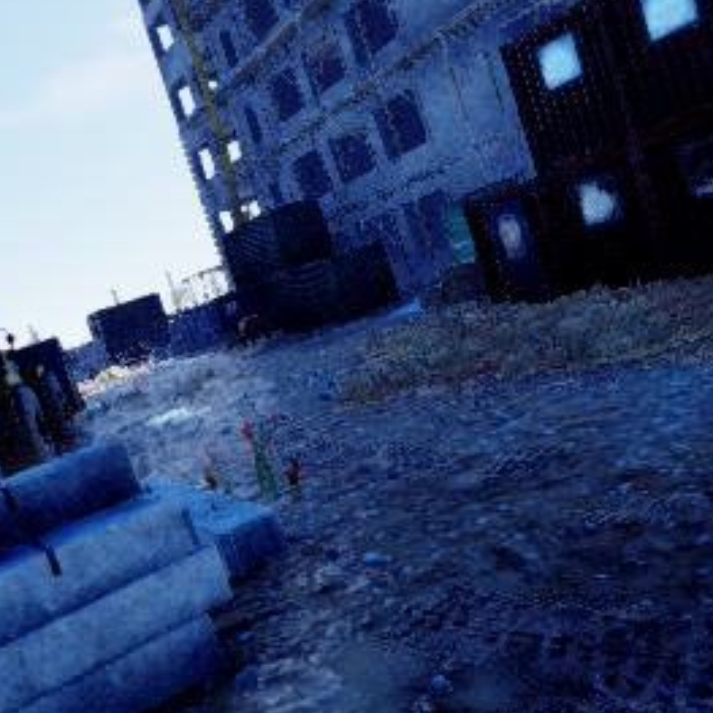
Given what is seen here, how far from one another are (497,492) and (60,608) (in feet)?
12.6

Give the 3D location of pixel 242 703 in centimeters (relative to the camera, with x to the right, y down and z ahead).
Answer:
(-66, 196, 479)

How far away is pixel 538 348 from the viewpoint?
44.4 ft

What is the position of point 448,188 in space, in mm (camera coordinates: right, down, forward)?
(3202, -6260, 33494)

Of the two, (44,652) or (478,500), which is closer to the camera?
(44,652)

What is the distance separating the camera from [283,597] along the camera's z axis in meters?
6.40

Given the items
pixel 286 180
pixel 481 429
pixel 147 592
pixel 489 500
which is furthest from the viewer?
pixel 286 180

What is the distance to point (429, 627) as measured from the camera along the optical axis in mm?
5283

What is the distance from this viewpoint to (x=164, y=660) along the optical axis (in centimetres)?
525

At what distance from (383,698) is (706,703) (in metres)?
1.59

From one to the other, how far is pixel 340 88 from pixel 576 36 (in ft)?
73.0

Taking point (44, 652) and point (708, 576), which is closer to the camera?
point (44, 652)

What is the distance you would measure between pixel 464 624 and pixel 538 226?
562 inches

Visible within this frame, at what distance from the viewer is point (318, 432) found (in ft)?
41.0

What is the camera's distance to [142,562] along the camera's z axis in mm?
5296

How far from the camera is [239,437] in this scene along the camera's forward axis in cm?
1434

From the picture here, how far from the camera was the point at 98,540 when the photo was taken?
515 cm

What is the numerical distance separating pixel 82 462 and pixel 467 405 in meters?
6.47

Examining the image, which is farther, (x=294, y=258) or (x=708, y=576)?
(x=294, y=258)

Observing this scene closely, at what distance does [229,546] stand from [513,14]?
981 inches

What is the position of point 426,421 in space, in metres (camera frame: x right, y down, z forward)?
(0.80, 0.83, 11.10)

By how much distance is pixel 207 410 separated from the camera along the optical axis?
772 inches

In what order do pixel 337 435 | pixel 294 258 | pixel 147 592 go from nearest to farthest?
pixel 147 592 < pixel 337 435 < pixel 294 258
